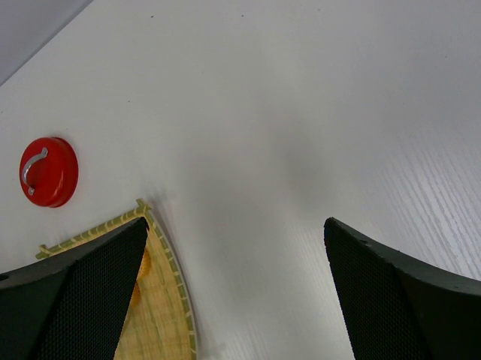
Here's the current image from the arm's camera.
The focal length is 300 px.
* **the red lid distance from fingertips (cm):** 39.5
